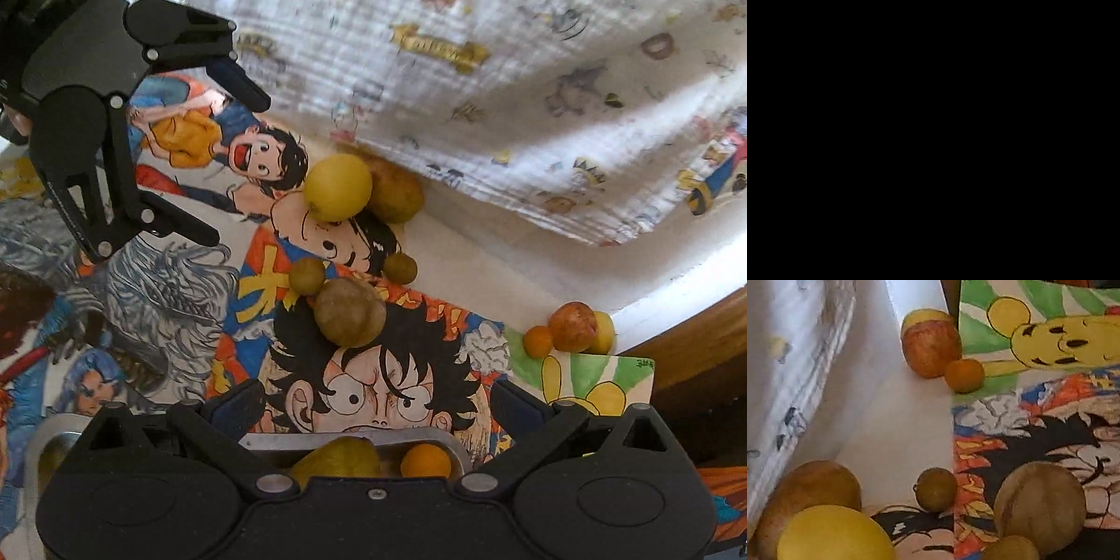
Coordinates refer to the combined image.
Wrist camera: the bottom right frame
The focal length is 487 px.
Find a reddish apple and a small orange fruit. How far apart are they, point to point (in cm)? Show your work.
Reddish apple: at (930, 347), depth ~ 47.8 cm
Small orange fruit: at (965, 374), depth ~ 44.2 cm
Gap across the image ~ 4.8 cm
Depth gap = 47.8 - 44.2 = 3.6 cm
Straight-line distance = sqrt(gap across the image**2 + depth gap**2) = sqrt(4.8**2 + 3.6**2) = 6.0 cm
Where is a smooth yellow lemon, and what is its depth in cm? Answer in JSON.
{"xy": [837, 559], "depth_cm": 22.3}
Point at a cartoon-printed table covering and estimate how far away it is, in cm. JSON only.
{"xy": [1014, 425], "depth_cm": 37.4}
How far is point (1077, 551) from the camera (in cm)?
24.1
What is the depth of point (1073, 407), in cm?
37.0
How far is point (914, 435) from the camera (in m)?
0.400
